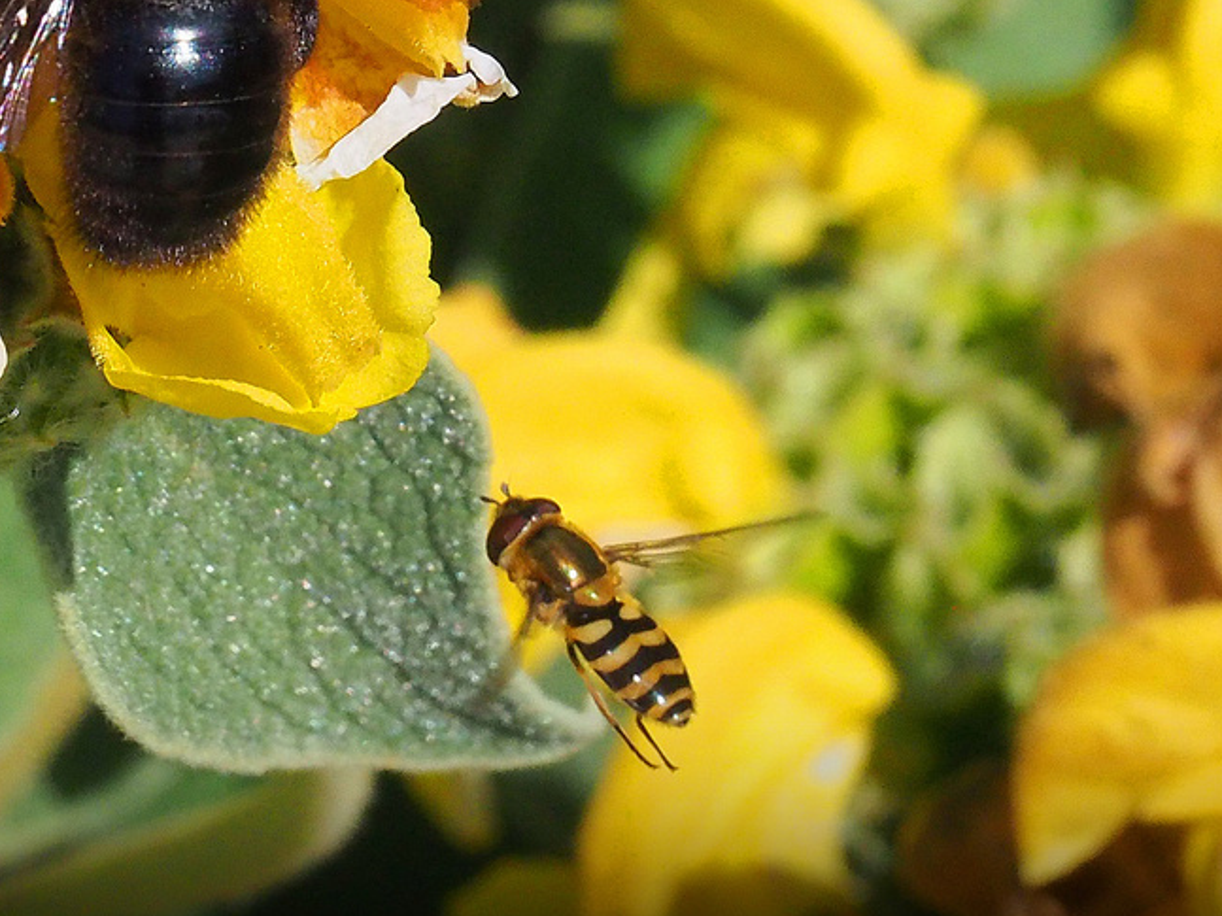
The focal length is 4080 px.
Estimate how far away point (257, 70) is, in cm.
17.4
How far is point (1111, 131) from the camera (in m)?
0.27
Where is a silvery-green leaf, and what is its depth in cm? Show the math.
Pixel: (295, 592)
Edge pixels: (34, 520), (597, 726)
Size in the image = sqrt((597 - 34)^2 + (726 - 520)^2) = 600 px
True size ≈ 2.7 cm
Distance = focal length * true size / size in the image = 4080 * 2.7 / 600 = 18.4 cm
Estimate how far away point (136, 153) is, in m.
0.17
